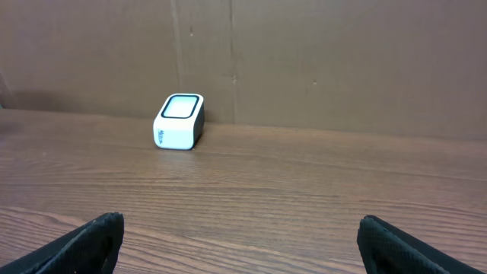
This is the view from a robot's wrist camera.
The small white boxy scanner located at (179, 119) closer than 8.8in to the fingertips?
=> no
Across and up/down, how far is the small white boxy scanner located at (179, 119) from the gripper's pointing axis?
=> left: 5.2in, down: 4.5in
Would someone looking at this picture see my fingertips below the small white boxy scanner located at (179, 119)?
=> yes
